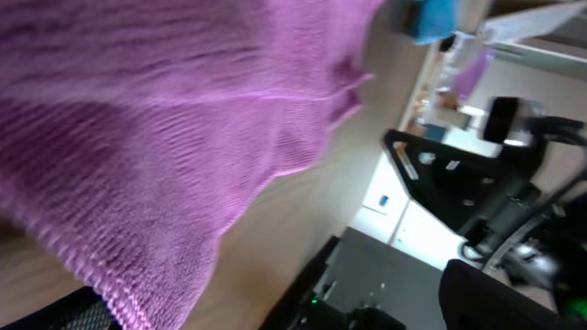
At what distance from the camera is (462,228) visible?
0.23 meters

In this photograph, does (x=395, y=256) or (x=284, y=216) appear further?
(x=395, y=256)

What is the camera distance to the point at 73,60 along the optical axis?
7.1 cm

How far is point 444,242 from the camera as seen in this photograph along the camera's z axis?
3567mm

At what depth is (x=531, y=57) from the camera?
94.74 inches

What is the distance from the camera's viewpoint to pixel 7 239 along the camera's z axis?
0.267ft

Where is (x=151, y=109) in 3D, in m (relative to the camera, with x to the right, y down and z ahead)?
(-0.043, -0.017, 0.092)

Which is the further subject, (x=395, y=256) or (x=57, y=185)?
(x=395, y=256)

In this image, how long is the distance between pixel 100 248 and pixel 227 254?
0.14 metres

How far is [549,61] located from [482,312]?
3103 millimetres

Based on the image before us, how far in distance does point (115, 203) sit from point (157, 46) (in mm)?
46

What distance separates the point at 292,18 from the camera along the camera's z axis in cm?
14.5

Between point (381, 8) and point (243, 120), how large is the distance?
0.25 m

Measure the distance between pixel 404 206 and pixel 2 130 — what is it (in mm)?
3936

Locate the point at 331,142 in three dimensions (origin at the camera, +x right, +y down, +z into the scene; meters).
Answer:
(0.042, -0.025, 0.340)

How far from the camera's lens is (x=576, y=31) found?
1.64m

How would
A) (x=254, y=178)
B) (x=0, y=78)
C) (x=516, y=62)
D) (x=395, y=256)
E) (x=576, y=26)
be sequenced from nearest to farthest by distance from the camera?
(x=0, y=78), (x=254, y=178), (x=576, y=26), (x=516, y=62), (x=395, y=256)

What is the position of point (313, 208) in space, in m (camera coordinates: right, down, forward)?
(0.026, 0.055, 0.391)

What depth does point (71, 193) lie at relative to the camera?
0.07 metres

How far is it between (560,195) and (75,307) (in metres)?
0.33

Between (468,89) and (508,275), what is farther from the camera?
(468,89)

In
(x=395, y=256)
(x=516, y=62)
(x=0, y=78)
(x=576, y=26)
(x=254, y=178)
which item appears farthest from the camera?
(x=395, y=256)

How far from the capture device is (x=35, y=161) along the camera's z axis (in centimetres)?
6.9
